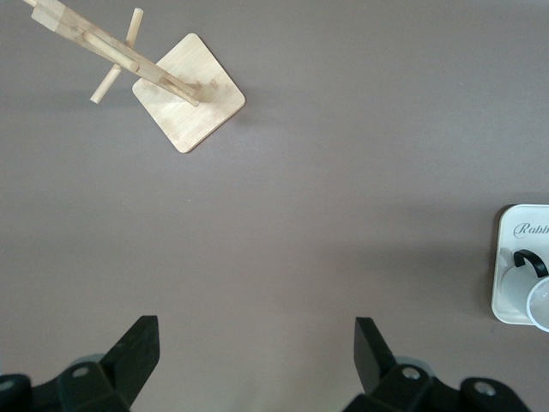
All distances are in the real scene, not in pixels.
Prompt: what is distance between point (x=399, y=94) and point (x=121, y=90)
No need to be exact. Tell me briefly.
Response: Straight-line distance, point (x=399, y=94) to point (x=121, y=90): 522 mm.

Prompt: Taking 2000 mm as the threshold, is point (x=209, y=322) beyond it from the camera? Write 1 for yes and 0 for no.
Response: 0

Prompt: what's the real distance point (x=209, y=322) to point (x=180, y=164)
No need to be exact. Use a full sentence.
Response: Point (x=209, y=322) and point (x=180, y=164) sit about 323 mm from each other.

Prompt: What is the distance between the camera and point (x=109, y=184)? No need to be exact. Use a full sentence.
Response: Point (x=109, y=184) appears at a camera distance of 665 mm.

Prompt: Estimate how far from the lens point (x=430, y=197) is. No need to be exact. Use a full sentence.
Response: The depth at point (x=430, y=197) is 603 mm.

